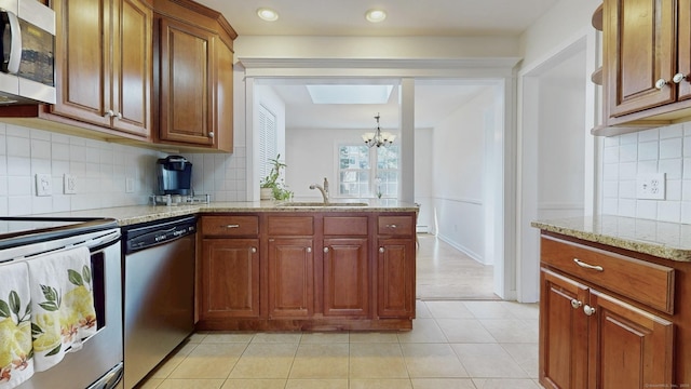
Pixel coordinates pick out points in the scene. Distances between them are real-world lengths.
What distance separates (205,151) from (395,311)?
2.00 m

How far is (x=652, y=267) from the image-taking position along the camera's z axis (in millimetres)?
959

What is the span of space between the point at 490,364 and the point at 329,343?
1.00 meters

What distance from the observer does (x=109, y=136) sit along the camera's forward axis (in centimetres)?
197

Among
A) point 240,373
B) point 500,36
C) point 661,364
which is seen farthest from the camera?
point 500,36

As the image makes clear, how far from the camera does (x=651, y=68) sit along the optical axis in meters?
1.26

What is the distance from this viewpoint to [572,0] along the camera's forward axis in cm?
217

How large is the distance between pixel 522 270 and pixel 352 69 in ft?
7.58

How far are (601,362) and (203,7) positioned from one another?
3.00 metres

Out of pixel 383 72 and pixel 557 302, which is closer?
pixel 557 302

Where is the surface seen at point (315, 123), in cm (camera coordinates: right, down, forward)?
(-63, -151, 681)

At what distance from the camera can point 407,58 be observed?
2752 mm

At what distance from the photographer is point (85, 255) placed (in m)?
1.18

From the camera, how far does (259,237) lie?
2254 millimetres

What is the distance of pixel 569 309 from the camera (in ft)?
4.33

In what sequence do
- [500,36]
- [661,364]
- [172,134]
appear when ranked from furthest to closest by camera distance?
[500,36] → [172,134] → [661,364]

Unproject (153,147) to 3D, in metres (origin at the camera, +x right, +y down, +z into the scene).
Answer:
(-1.52, -0.37, 2.54)

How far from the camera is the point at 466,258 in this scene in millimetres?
4688

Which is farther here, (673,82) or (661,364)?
(673,82)

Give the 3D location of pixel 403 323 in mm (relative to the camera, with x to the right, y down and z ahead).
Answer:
(418, 933, 2311)

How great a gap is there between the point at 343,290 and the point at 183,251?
1.09m

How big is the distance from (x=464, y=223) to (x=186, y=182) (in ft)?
13.9

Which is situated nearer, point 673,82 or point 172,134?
point 673,82
